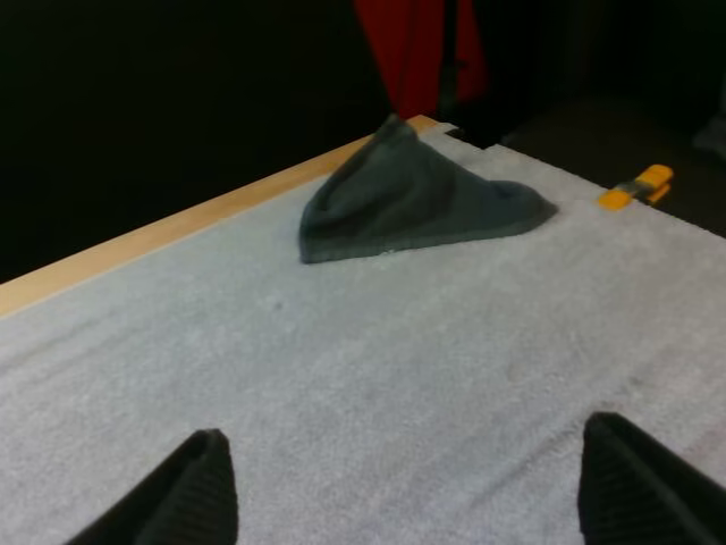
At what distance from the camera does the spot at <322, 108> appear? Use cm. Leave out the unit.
122.1

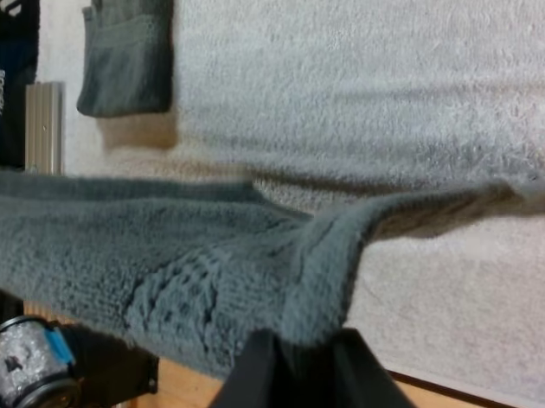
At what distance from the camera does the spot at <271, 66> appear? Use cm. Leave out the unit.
43.9

